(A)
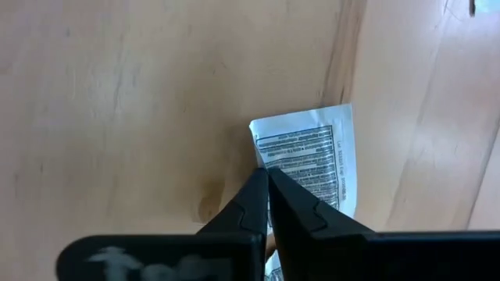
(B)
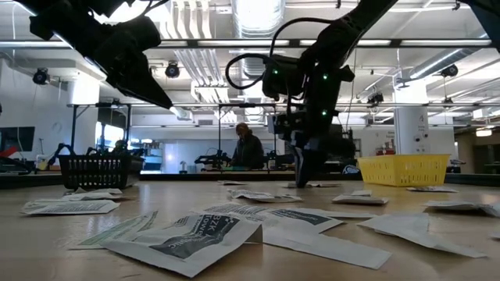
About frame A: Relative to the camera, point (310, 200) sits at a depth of 3 inches.
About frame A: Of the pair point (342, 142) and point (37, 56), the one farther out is point (342, 142).
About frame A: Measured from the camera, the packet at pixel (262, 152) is 4 inches away.
